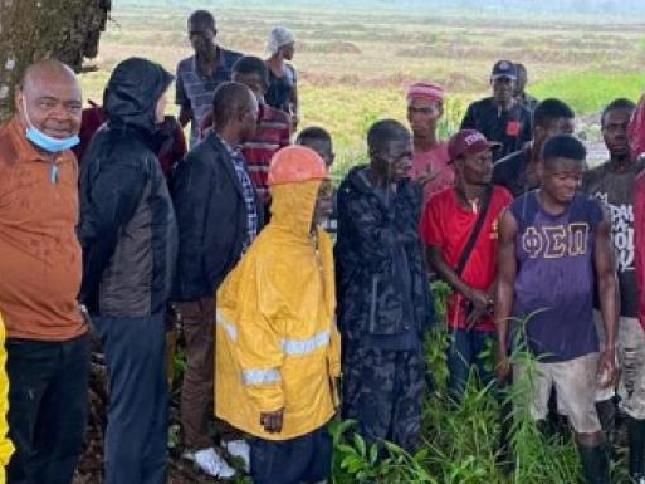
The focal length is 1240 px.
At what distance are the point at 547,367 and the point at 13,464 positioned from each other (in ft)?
6.70

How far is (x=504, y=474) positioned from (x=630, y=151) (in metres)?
1.59

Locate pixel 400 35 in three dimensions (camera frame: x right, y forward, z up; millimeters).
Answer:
(3577, 56853, 9445)

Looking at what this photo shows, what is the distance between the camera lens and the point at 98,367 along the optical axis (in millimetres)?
5648

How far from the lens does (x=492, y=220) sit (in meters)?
5.25

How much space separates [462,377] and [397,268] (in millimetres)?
766

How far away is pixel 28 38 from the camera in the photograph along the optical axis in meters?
4.98

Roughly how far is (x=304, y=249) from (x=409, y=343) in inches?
24.5

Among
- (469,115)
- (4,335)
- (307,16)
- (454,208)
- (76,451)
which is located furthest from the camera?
(307,16)

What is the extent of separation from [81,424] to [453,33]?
57566 millimetres

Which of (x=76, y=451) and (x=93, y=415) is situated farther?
(x=93, y=415)

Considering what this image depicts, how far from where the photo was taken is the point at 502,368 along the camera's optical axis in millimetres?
4911

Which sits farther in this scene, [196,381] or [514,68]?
[514,68]

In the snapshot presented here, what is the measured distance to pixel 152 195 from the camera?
4719 mm

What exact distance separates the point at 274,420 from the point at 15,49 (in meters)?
1.80

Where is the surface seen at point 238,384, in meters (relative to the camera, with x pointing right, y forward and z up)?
(-0.30, 4.56, -0.52)

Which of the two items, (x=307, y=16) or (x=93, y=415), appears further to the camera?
(x=307, y=16)

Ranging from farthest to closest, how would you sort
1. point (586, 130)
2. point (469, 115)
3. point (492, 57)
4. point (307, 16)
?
point (307, 16)
point (492, 57)
point (586, 130)
point (469, 115)

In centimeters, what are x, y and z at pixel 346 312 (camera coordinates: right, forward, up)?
(9, 487, -28)

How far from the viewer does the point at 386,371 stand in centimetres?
484

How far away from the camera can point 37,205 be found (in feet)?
13.9

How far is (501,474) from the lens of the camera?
4.99m

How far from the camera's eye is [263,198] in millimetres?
5997
